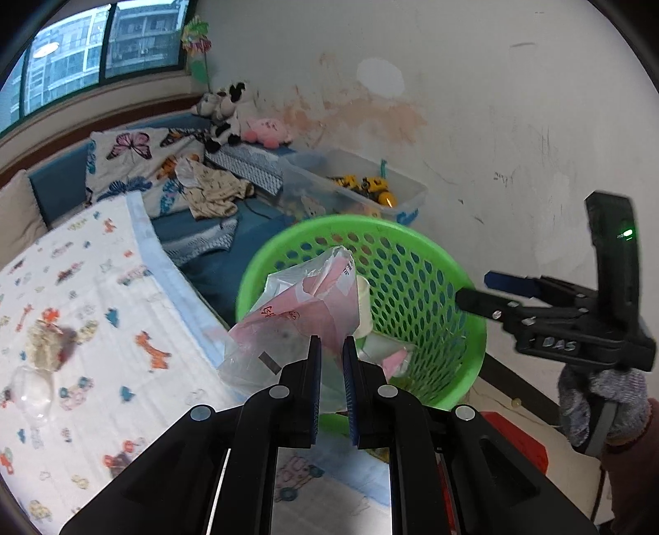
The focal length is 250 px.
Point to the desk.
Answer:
[94, 329]

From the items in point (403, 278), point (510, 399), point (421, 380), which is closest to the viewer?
point (421, 380)

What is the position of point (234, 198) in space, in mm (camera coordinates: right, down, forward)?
(-392, -342, 969)

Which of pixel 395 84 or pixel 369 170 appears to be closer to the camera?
pixel 395 84

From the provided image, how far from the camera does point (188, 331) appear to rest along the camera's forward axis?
21.7cm

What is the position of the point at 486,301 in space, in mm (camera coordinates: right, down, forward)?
(109, 15, 150)

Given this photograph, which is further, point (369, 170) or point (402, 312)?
point (369, 170)

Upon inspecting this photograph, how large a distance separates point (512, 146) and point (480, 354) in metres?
0.700

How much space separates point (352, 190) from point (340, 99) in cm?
47.1

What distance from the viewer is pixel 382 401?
7.1cm

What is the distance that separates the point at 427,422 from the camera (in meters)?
0.061

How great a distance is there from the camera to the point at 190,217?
2.767 feet

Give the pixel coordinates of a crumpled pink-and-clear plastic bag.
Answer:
(297, 317)

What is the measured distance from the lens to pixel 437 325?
1.073 ft

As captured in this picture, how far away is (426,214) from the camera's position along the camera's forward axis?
83.4 cm

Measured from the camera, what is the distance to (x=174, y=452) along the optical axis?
0.152 feet

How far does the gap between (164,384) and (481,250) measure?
90.9 cm

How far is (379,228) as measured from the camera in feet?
1.105

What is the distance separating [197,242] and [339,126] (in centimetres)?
68.4

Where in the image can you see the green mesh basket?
(416, 288)
